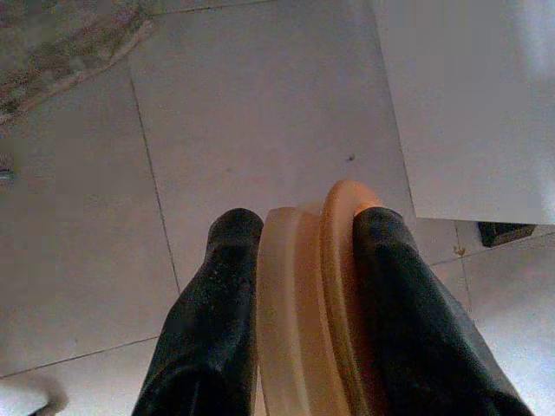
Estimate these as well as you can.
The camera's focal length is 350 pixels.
How far does the spot at <67, 109> lie from the point of view of this shot?
A) 0.185 metres
B) 0.604 metres
C) 1.091 metres
D) 0.334 metres
B
How far does the orange lidded container near <311, 295> lie from the point of view of this shot?
A) 0.112 metres
B) 0.071 metres
B
How far does the spot at <209, 65> lie from the point of view of this shot?
A) 0.956 metres
B) 1.430 metres
C) 0.639 metres
C
How far does the spot at <347, 170> lie from the point of view of this shot?
A) 0.312 metres
B) 0.678 metres
C) 1.471 metres
B
